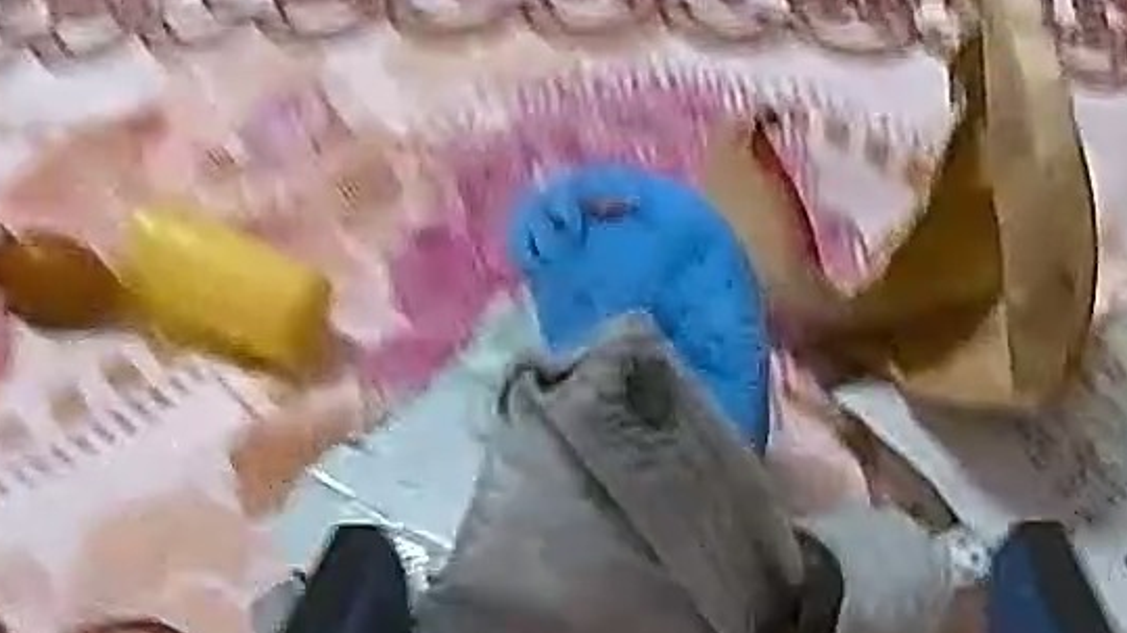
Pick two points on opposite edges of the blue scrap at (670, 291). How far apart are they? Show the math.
Actual size ≈ 3.2 cm
Opposite edges: (510, 221), (772, 336)
Size in pixels = sqrt((772 - 510)^2 + (336 - 221)^2) = 286 px
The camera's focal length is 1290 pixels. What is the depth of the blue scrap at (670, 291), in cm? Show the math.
Distance = focal length * actual size / size in pixels = 1290 * 3.2 / 286 = 14.4 cm
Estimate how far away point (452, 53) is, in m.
0.220
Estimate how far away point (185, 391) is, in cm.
16.2
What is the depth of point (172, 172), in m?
0.196
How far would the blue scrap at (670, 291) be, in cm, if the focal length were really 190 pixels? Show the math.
Distance = focal length * actual size / size in pixels = 190 * 3.2 / 286 = 2.1 cm
